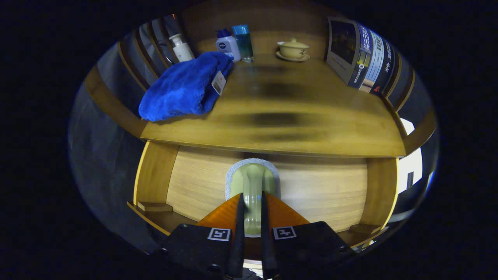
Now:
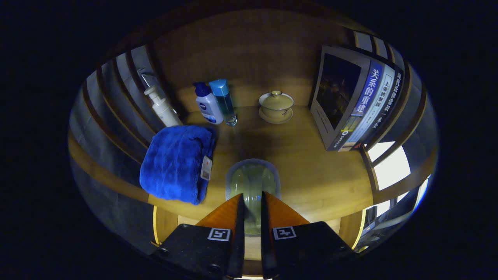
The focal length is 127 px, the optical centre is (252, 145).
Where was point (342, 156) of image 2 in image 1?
[364, 95]
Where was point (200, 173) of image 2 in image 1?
[212, 81]
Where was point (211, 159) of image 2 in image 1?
[225, 78]
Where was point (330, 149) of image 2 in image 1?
[350, 84]
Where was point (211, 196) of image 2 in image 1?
[219, 110]
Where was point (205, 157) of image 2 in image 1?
[220, 72]
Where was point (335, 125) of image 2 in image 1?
[351, 60]
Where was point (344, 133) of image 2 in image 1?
[360, 66]
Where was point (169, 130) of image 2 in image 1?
[185, 62]
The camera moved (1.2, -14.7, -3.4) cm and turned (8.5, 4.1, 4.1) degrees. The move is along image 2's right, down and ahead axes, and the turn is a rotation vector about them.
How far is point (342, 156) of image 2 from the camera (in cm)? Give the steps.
Same point in image 1: (364, 95)
Lens distortion: too large to triangulate
Depth ≈ 24.8 cm
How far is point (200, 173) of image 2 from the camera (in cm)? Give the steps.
Same point in image 1: (212, 81)
Lens distortion: too large to triangulate
Depth ≈ 22.2 cm
